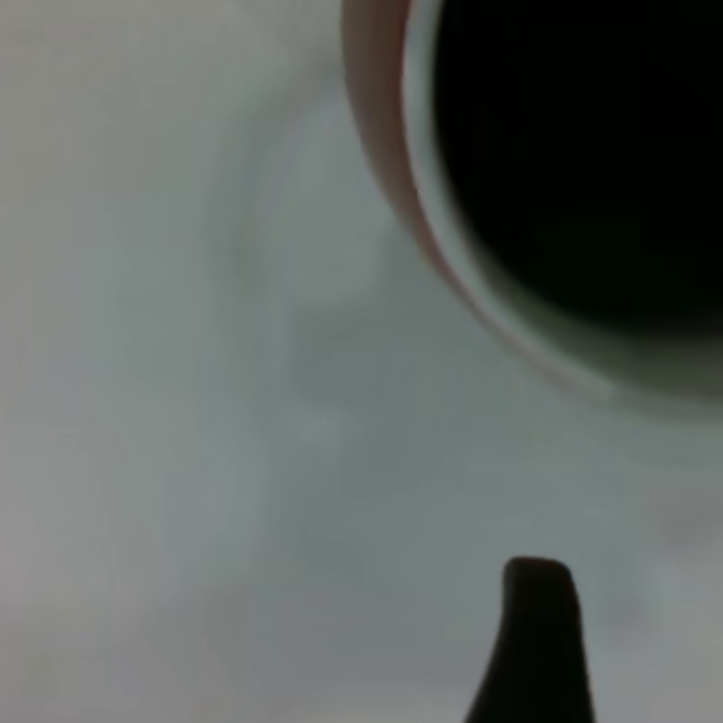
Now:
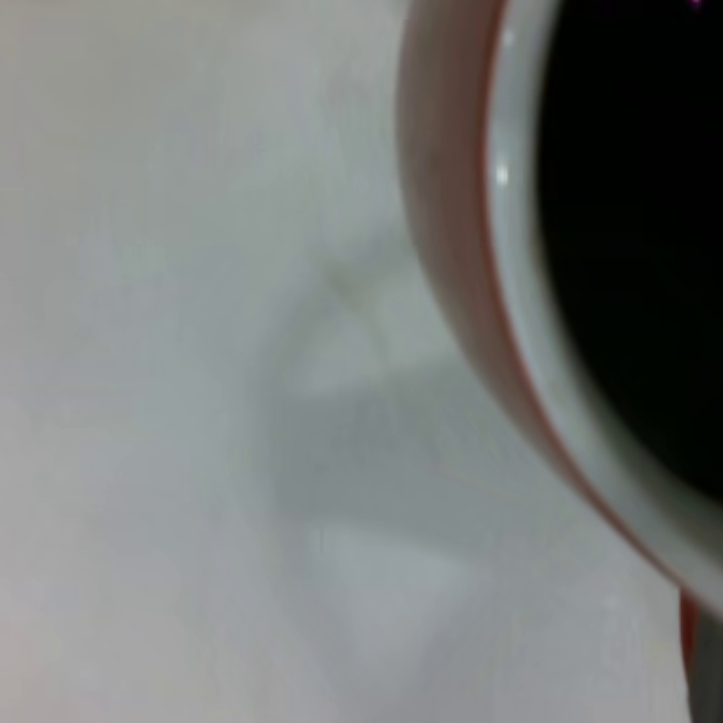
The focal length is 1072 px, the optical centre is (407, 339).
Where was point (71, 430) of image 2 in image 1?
out of view
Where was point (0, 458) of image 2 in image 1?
out of view
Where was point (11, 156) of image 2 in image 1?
out of view
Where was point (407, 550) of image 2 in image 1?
out of view
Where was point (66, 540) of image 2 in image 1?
out of view
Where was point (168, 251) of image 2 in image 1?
out of view
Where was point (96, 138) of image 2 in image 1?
out of view
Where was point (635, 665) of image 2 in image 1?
out of view
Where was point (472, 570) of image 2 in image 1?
out of view
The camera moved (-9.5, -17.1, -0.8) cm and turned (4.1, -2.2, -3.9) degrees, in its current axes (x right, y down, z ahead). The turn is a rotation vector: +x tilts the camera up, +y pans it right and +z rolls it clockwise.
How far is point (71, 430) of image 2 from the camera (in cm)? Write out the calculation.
In image 1: out of view, so can't triangulate
Depth by eye ≈ 19.3 cm
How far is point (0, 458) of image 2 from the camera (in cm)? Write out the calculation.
In image 1: out of view, so can't triangulate
Depth by eye ≈ 19.4 cm
